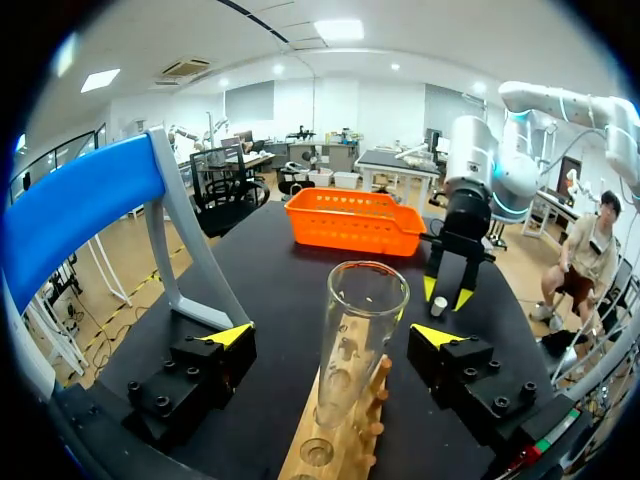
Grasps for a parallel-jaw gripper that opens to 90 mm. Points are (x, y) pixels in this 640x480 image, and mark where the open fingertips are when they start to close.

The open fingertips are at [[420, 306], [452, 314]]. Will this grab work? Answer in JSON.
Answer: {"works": true}

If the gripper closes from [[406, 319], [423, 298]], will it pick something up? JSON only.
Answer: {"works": false, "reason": "misses"}

